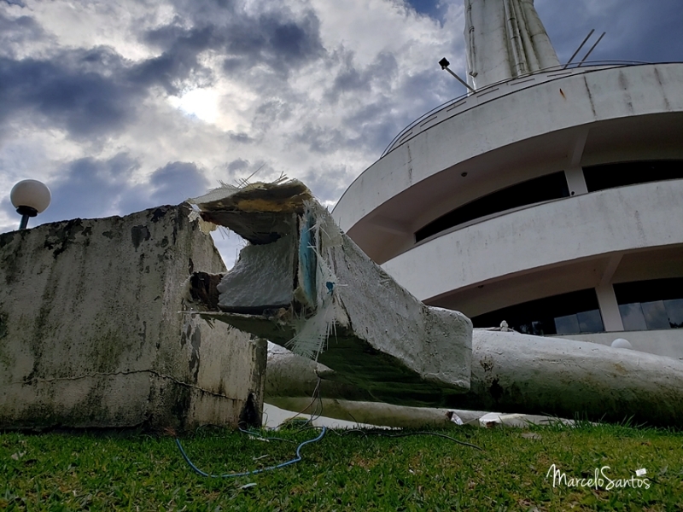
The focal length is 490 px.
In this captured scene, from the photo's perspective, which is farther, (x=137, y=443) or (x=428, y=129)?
(x=428, y=129)

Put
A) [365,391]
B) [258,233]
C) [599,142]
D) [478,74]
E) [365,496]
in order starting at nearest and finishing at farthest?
[365,496]
[258,233]
[365,391]
[599,142]
[478,74]

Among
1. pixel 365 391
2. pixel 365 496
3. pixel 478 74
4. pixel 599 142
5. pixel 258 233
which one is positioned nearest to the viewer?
pixel 365 496

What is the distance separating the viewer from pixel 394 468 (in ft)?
9.50

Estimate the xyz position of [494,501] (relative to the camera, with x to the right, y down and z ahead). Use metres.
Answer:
(0.78, 1.25, 2.50)

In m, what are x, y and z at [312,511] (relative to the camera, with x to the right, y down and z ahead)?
(-0.13, 1.17, 2.26)

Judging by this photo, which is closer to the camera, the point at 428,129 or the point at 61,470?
the point at 61,470

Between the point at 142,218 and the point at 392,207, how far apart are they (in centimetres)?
1099

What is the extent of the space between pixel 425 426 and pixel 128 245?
3.16 metres

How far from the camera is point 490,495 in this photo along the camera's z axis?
8.44 ft

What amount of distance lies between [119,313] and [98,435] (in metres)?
0.80

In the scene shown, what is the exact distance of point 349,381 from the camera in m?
4.13

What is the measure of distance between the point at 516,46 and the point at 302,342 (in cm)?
1757

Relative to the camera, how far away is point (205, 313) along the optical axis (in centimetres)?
280

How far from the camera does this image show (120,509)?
215 cm

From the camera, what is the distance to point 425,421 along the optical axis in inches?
259

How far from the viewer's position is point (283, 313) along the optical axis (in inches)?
106

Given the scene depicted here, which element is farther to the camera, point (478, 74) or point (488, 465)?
point (478, 74)

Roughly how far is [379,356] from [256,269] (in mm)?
1033

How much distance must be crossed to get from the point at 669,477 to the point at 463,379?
1.47 m

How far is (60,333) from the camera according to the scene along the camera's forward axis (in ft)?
11.5

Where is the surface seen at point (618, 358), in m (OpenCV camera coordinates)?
(2.79, 1.04, 4.96)

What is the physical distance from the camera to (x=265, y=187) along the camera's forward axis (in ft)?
8.66
